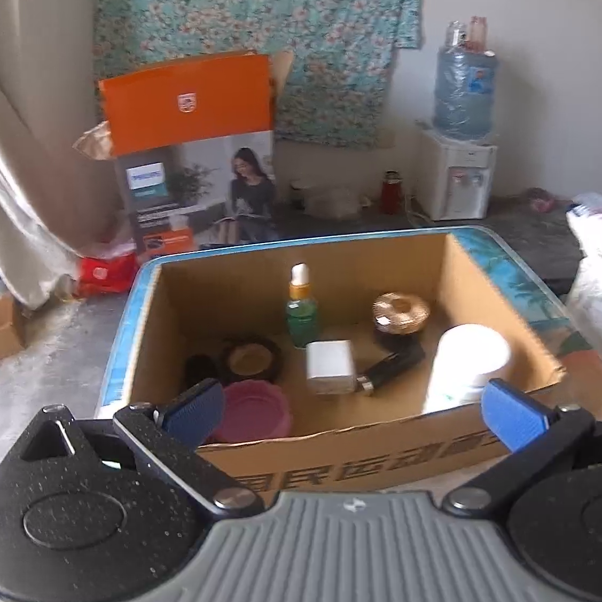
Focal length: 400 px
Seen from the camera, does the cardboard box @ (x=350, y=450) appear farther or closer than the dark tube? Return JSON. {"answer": "closer"}
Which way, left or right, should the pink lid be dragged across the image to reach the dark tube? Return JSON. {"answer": "right"}
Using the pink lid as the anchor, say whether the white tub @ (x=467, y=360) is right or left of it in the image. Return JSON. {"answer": "right"}
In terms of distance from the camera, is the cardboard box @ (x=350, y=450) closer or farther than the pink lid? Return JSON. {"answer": "closer"}
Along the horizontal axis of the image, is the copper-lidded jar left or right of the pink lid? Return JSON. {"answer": "right"}
